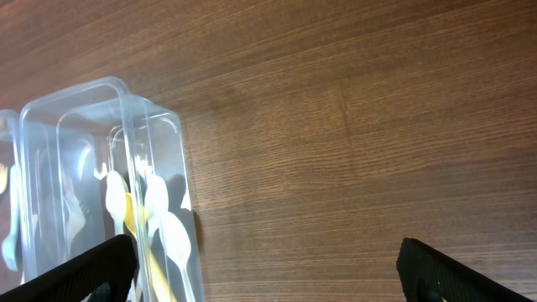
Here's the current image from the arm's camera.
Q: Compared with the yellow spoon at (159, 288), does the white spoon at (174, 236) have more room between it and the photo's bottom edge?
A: yes
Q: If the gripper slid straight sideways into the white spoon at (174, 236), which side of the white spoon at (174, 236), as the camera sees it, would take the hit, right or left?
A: right
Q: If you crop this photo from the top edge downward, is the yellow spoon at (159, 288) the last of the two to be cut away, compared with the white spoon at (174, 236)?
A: yes
